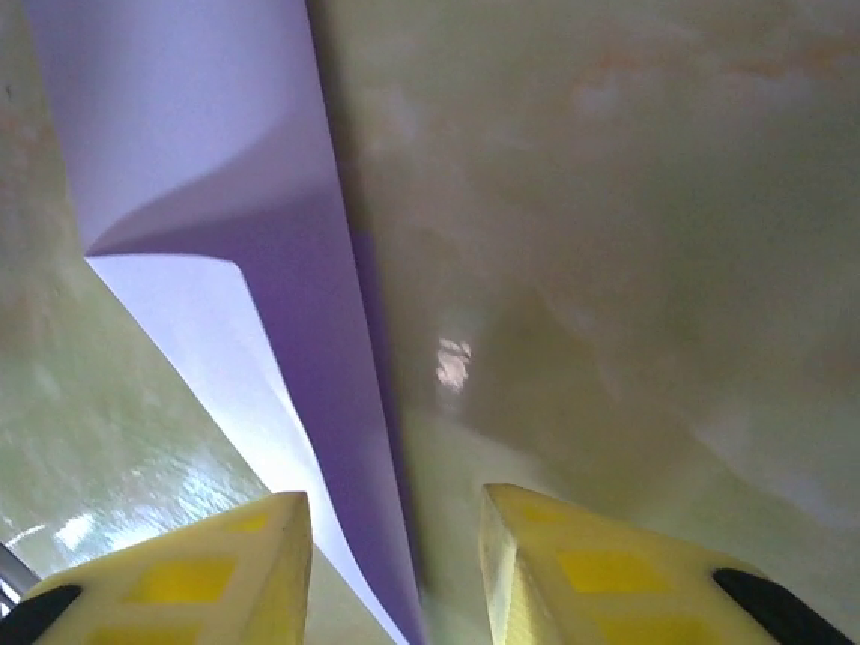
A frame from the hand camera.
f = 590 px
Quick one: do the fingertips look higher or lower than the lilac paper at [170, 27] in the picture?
The fingertips are lower in the picture.
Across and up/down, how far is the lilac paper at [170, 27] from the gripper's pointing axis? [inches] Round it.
It's 2in to the left and 3in up.
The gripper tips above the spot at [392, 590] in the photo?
Yes.
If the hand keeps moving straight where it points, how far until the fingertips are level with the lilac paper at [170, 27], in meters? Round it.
I'd say 0.07m.
